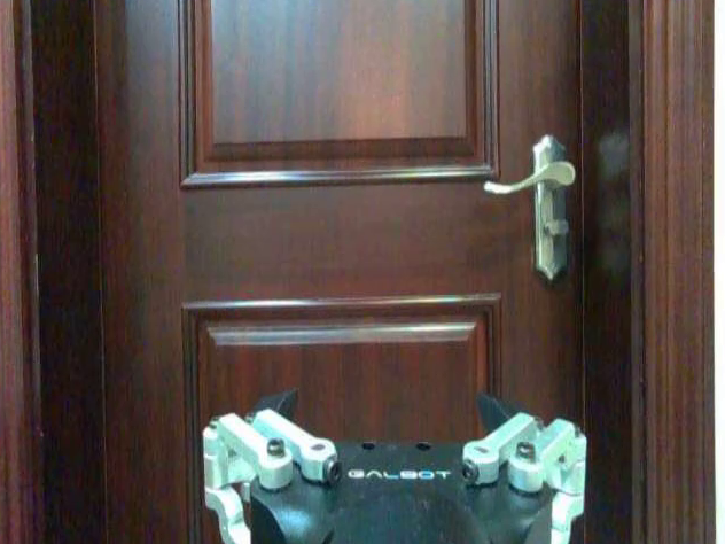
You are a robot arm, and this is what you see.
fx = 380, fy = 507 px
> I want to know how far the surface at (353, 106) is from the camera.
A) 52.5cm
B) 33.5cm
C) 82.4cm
A) 52.5cm
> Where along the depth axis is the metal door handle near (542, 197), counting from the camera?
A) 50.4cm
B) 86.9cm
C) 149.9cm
A) 50.4cm
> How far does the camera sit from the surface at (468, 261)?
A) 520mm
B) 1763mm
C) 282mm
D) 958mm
A) 520mm
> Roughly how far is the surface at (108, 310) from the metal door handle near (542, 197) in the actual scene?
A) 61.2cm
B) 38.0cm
A) 61.2cm
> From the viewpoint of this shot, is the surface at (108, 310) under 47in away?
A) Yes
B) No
A) Yes
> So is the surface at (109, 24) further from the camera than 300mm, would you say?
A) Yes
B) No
A) Yes
